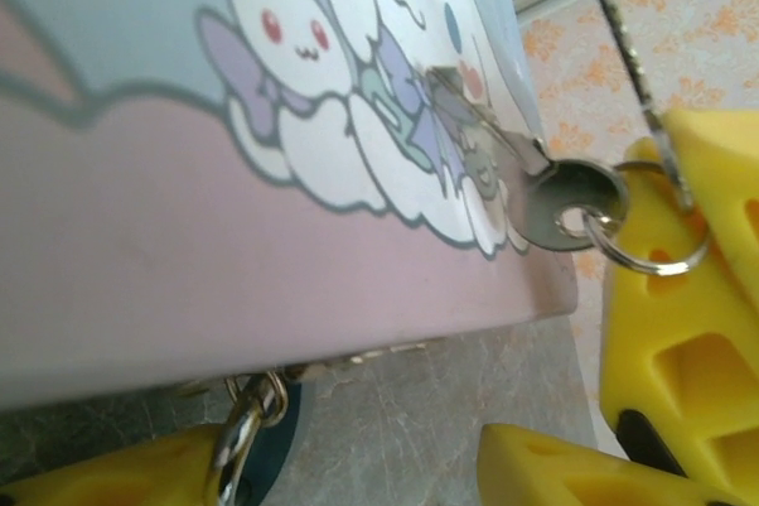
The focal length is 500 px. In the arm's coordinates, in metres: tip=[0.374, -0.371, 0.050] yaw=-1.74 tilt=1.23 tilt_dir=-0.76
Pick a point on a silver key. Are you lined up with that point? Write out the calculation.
Silver key: at (565, 200)
Spot straight below the gripper: (355, 447)
Error right in the image ≈ -0.020 m (measured in the arm's xy plane; from this camera angle, the point appears right of the landing spot)
Error up in the image ≈ 0.027 m
Image right, in the arm's axes = (cos(yaw), sin(yaw)) = (cos(-1.74), sin(-1.74)) = (-0.168, -0.986)
Image up, in the arm's axes = (-sin(yaw), cos(yaw)) = (0.986, -0.168)
Move = error right × image right + error up × image up = -0.020 × (-0.168, -0.986) + 0.027 × (0.986, -0.168) = (0.030, 0.015) m
Target = tip + move = (0.374, -0.371) + (0.030, 0.015) = (0.404, -0.356) m
Length of the move = √(0.030² + 0.015²) = 0.034 m
Lined up (within 0.02 m)? 0.034 ≥ 0.02, so no
